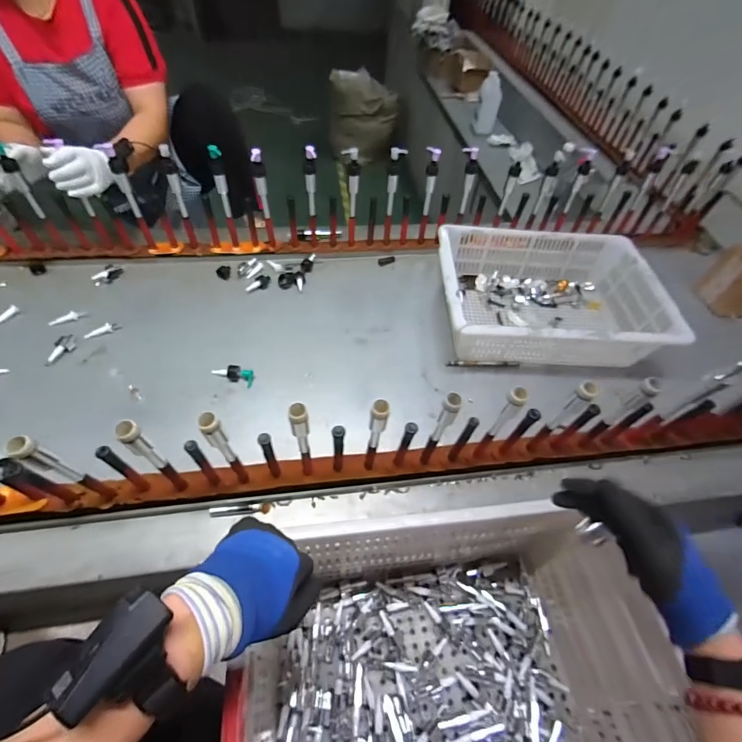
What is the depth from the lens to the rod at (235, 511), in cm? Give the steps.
Edges: (209, 513), (261, 508)
Physical size across the view ≈ 8.8 cm
Size in pixels = √((261 − 209)² + (513 − 508)²) = 52 px
Focal length ≈ 380 px
Distance from the camera = focal length × physical size / size in pixels = 380 × 8.8 / 52 = 64.3 cm
